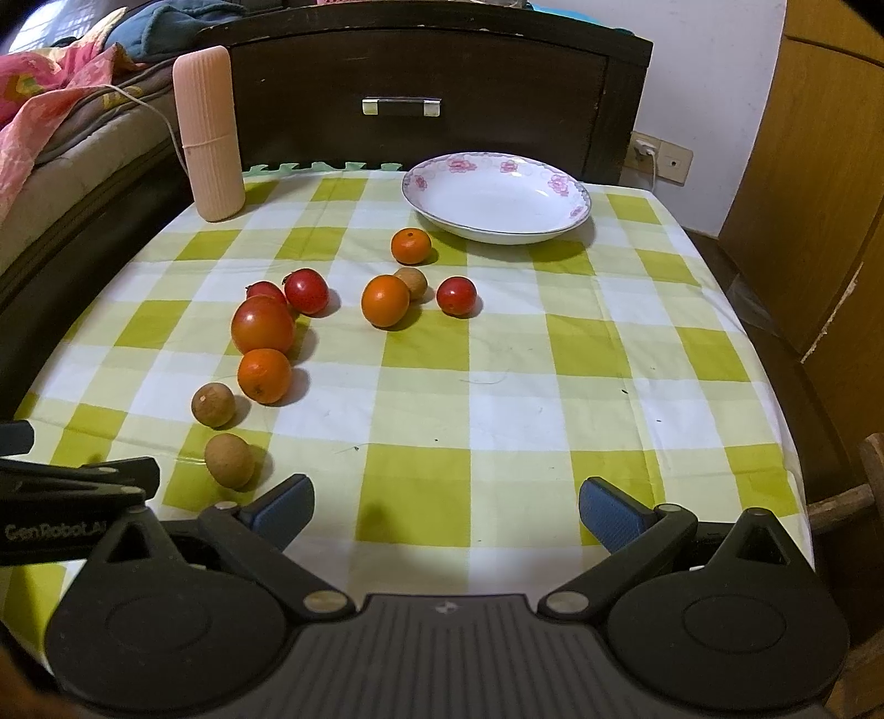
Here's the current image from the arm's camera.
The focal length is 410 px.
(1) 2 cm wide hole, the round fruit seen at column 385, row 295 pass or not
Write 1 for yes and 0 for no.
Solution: 0
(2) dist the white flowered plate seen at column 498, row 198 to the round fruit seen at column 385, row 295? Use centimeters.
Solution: 21.7 cm
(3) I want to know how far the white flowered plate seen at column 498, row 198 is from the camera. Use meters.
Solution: 0.405 m
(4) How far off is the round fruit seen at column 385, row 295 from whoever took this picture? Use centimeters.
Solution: 26.9 cm
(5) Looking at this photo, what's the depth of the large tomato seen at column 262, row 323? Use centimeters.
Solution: 23.1 cm
